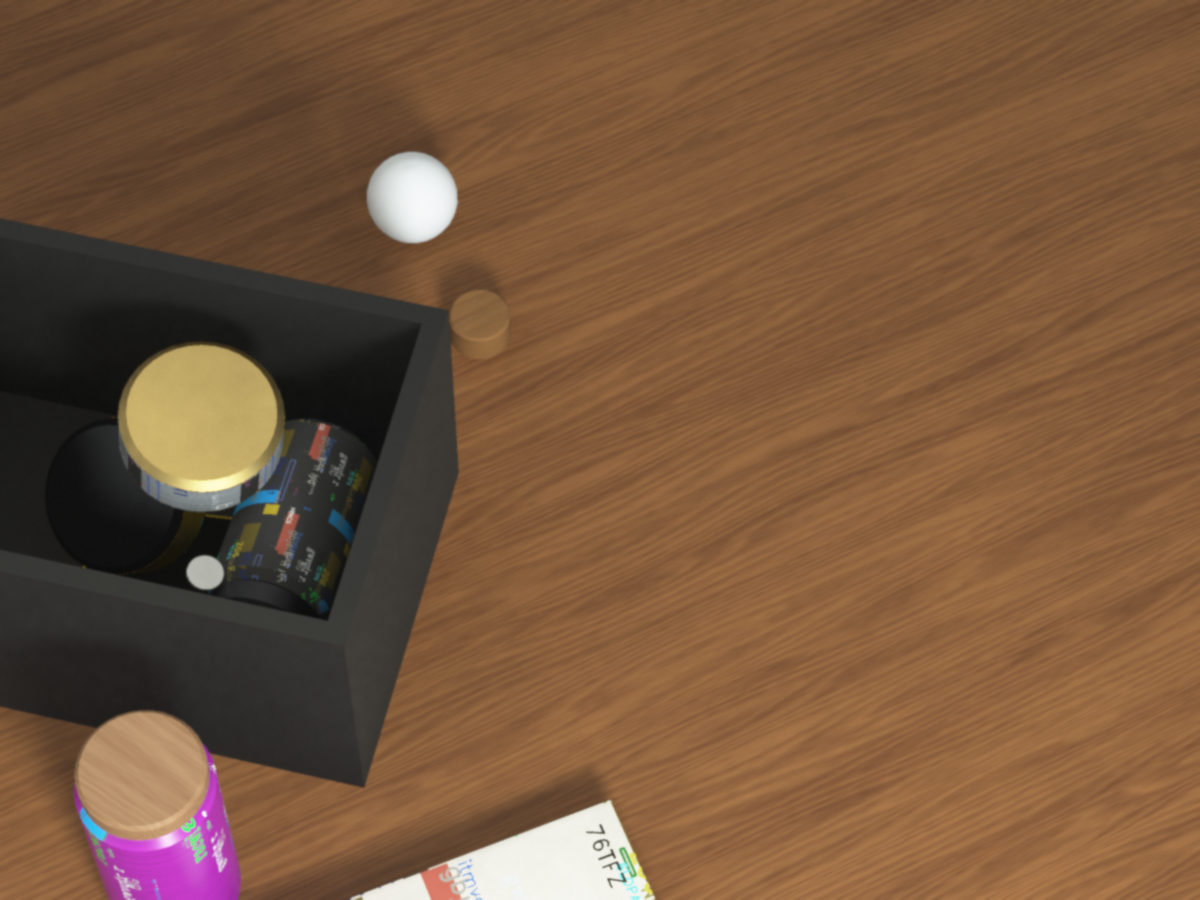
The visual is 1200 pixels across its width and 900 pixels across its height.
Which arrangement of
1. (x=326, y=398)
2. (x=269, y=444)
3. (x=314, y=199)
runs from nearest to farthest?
(x=269, y=444) < (x=326, y=398) < (x=314, y=199)

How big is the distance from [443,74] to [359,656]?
476 mm

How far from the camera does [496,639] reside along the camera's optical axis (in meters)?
1.654

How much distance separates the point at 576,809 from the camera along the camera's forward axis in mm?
1604

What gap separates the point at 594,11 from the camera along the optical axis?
1.875 meters

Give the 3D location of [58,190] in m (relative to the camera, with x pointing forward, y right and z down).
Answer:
(1.802, -0.325, -0.156)

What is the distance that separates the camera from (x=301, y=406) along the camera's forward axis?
1661mm

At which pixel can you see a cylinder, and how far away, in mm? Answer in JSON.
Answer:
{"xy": [480, 324], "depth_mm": 1731}

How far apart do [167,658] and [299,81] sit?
1.520 ft

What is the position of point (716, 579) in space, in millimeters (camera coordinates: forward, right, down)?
(1674, 65, 72)

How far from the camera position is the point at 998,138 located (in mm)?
1828

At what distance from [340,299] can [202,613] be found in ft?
0.632

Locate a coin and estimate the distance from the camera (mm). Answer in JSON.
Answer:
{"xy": [205, 573], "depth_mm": 1538}

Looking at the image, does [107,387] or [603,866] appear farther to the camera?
[107,387]

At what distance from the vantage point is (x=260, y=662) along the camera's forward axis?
1.501 metres

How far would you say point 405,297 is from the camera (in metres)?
1.766

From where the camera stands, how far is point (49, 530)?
1682mm

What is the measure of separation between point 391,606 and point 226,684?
9.8 cm

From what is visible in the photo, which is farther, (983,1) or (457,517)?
(983,1)
